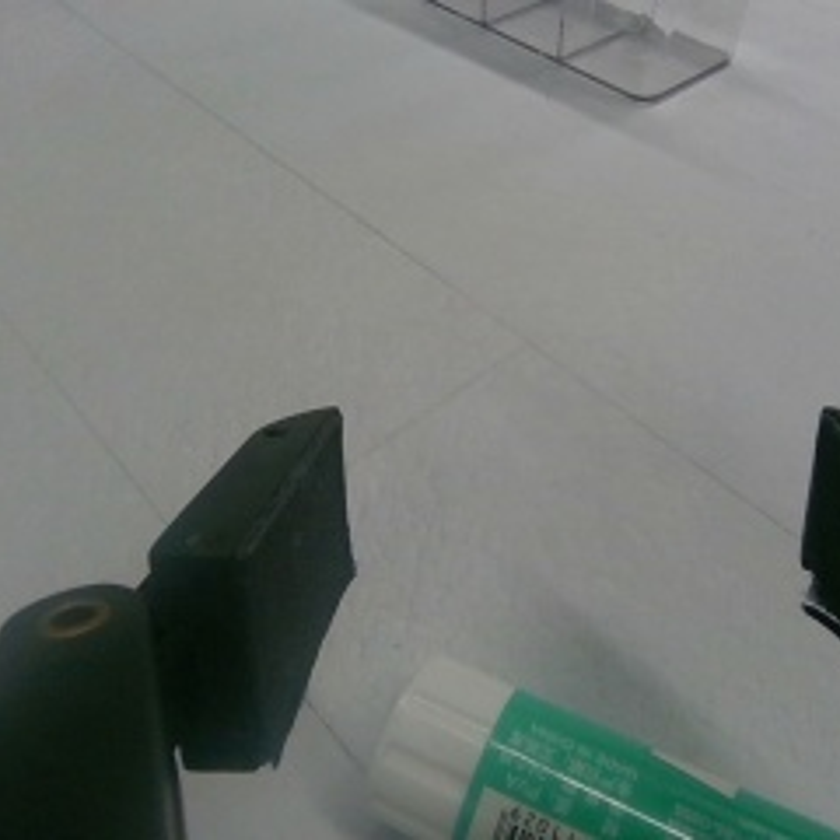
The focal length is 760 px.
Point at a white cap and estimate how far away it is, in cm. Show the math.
Pixel: (435, 736)
Opposite edges: (385, 728), (475, 767)
Size in the image = √((475 - 385)² + (767 - 728)²) = 98 px
True size ≈ 1.4 cm
Distance from the camera = focal length · true size / size in the image = 760 · 1.4 / 98 = 10.9 cm
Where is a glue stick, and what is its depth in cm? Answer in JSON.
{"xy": [498, 768], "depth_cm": 10.5}
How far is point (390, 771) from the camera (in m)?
0.108
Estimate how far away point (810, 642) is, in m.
0.148
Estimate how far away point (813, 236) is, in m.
0.231
